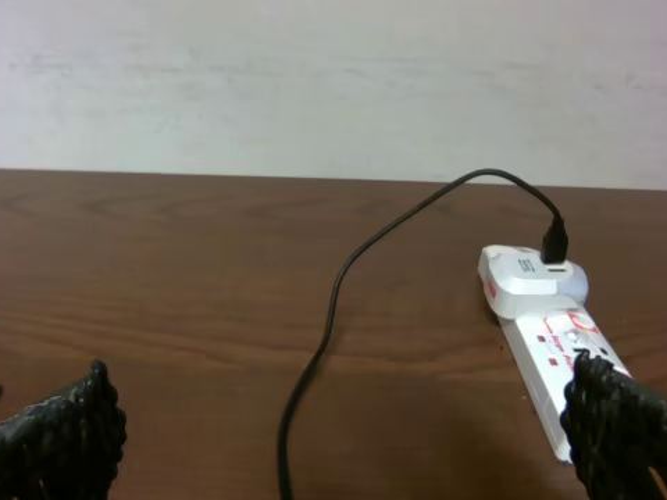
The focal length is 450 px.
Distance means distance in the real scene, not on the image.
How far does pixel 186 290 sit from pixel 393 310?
0.618 feet

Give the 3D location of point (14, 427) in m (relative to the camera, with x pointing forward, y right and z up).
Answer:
(0.069, -0.049, -0.027)

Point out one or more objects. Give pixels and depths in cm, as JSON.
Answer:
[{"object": "strip", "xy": [548, 334], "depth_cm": 32.1}]

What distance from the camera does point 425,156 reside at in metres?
0.608

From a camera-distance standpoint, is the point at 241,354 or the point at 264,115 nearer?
the point at 241,354

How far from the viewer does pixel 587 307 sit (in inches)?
15.07

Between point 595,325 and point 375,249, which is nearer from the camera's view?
point 595,325

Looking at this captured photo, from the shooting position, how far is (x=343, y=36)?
533 millimetres

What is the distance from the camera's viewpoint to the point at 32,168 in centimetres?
64.1

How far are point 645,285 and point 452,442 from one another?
265 millimetres

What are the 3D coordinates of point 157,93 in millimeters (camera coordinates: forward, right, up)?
(574, -225, 200)

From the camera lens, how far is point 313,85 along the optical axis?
0.563m

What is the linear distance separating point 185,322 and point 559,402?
0.282m

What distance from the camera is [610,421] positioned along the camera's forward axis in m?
0.079

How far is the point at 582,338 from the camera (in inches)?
12.42

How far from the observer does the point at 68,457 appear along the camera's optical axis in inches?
2.91

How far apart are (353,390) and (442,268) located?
0.575 feet
